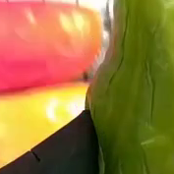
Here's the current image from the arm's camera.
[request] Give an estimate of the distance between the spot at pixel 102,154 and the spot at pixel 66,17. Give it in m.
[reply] 0.128 meters
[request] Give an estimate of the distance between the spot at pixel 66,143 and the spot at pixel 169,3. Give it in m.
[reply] 0.043 meters
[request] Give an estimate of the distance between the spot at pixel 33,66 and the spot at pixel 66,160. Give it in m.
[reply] 0.125 meters
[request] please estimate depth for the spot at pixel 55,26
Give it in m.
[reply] 0.200 meters
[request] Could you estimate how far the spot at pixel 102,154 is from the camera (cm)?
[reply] 9.7 centimeters
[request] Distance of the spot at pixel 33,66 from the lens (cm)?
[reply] 19.6 centimeters
